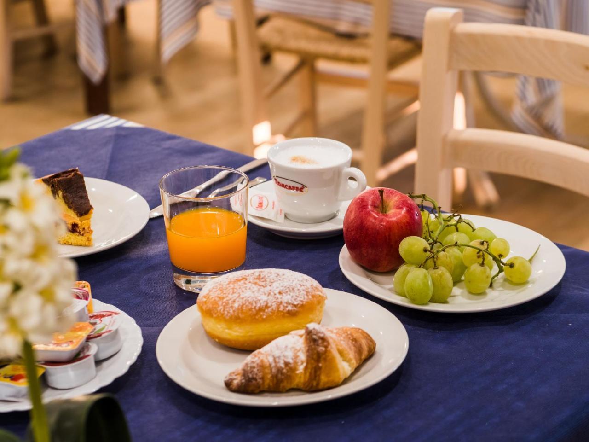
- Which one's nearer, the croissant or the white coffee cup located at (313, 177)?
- The croissant
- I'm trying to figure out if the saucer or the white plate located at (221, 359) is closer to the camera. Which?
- The white plate
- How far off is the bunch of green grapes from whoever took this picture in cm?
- 99.8 centimeters
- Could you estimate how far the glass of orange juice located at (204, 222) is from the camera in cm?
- 103.6 centimeters
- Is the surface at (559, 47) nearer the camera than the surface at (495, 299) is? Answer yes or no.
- No
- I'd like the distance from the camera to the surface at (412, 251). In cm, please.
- 99.1 centimeters
